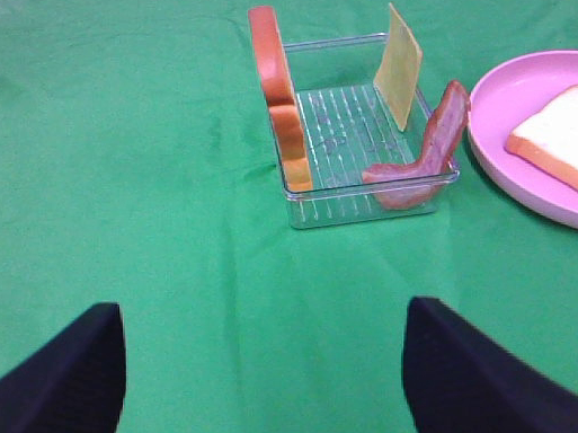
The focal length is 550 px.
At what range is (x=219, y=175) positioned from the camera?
48.5 centimetres

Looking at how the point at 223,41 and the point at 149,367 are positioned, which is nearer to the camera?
the point at 149,367

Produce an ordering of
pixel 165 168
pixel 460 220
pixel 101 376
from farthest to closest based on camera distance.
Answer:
pixel 165 168 → pixel 460 220 → pixel 101 376

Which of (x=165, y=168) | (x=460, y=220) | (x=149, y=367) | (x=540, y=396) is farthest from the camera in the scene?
(x=165, y=168)

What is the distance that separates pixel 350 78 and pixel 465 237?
21.1 cm

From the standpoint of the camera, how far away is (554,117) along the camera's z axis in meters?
0.486

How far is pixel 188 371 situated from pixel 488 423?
0.313 metres

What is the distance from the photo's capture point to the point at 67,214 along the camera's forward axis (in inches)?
18.03

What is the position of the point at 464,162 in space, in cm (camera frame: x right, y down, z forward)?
(15.2, -4.7, 49.1)

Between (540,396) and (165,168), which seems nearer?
(540,396)

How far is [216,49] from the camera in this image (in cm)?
60.3

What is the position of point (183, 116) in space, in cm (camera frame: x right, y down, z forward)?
(-10.3, -9.7, 53.4)

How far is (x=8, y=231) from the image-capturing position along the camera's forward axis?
0.447 meters

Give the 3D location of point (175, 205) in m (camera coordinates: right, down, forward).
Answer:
(-0.096, -0.009, 0.463)

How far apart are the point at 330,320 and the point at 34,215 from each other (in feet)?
0.854

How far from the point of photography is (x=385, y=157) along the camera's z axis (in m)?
0.496

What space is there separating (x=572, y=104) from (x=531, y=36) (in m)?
0.147

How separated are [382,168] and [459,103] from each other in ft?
0.289

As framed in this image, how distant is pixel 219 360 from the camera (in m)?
0.379

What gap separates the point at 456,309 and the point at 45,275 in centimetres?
30.5

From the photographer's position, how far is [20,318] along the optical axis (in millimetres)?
399

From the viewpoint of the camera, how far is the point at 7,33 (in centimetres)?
62.6
